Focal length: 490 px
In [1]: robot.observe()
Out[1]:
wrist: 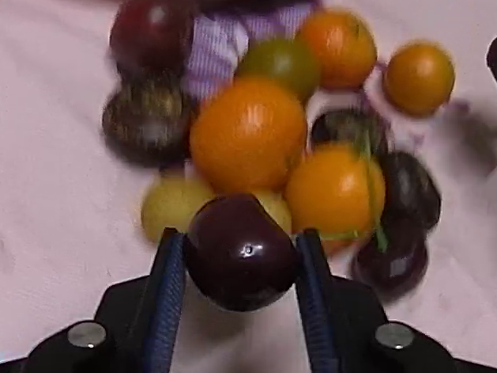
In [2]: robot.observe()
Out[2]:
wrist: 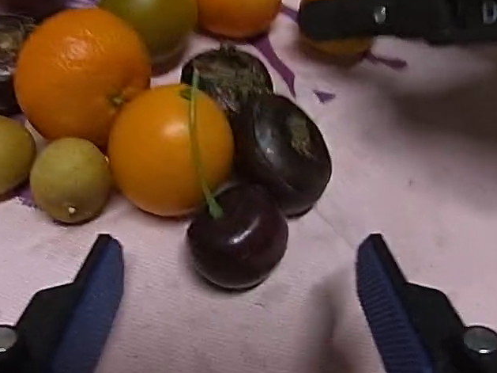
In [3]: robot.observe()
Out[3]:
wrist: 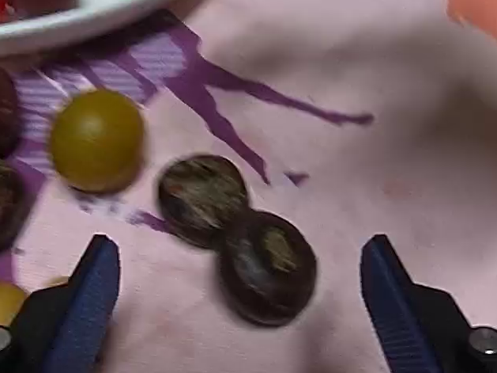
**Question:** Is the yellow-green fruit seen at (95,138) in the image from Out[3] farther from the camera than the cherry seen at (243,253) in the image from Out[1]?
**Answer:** yes

